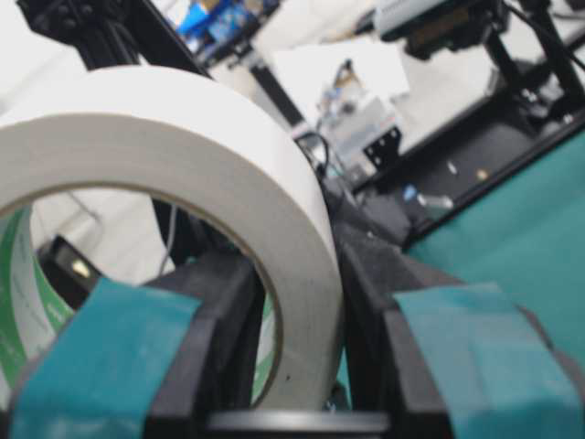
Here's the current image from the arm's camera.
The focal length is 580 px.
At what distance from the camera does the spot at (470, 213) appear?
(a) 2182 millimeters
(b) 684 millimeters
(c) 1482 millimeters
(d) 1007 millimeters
(b)
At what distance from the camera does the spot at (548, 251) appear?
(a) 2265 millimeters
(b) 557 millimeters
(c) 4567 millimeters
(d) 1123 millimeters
(b)
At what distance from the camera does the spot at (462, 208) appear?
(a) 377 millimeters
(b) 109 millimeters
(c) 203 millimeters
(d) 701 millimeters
(d)
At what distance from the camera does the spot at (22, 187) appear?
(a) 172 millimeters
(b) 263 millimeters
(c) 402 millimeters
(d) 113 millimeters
(d)
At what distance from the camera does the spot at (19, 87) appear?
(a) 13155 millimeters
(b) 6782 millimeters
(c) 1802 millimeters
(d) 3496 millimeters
(d)
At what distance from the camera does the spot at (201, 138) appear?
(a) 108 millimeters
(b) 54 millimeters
(a)
